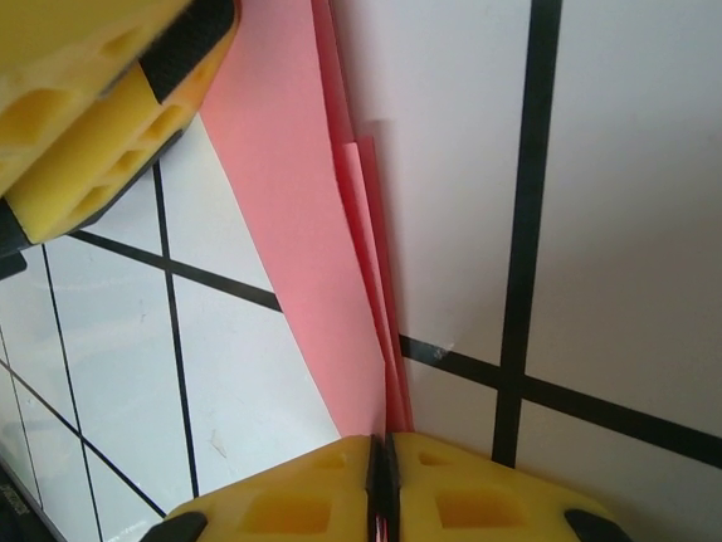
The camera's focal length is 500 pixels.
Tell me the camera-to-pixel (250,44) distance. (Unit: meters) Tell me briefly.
Close to 0.088 metres.
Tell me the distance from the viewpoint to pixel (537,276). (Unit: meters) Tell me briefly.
Somewhere near 0.068 metres.
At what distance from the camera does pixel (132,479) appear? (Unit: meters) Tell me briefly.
Close to 0.195 metres.
